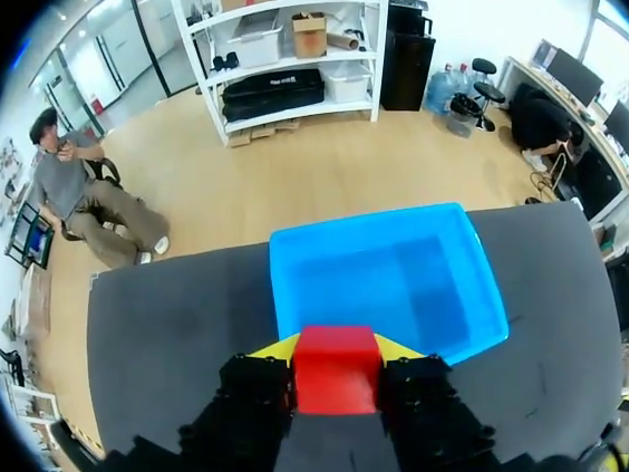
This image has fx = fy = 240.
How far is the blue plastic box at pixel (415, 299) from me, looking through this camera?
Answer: Close to 25.9 cm.
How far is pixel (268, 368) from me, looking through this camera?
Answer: Close to 8.0 cm.
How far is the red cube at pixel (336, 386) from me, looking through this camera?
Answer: Close to 8.3 cm.
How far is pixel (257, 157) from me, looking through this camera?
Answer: Close to 147.6 cm.
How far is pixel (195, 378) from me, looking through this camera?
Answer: Close to 23.6 cm.
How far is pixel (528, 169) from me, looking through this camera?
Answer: Close to 128.8 cm.
